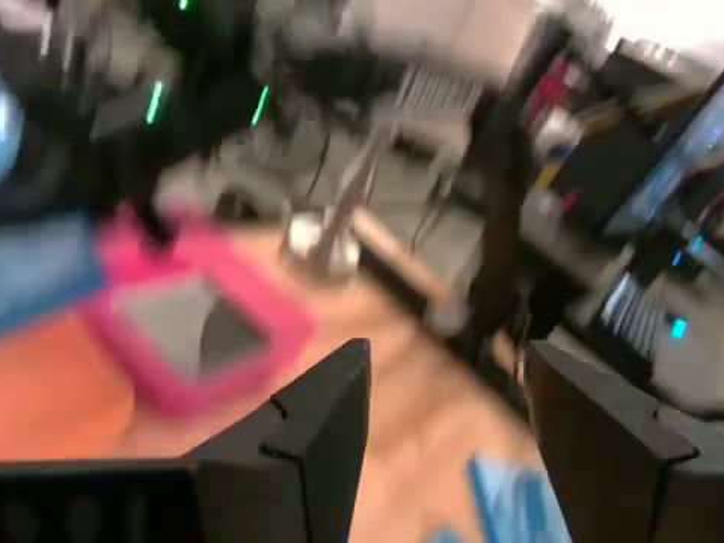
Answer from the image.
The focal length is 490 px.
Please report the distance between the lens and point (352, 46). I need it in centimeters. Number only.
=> 35
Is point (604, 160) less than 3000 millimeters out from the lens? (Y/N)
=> Y.
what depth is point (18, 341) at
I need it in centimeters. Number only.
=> 45
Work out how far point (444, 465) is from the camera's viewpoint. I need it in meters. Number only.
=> 0.60
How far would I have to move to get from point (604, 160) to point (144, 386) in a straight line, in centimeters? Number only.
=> 135
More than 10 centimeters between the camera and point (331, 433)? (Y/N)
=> N.
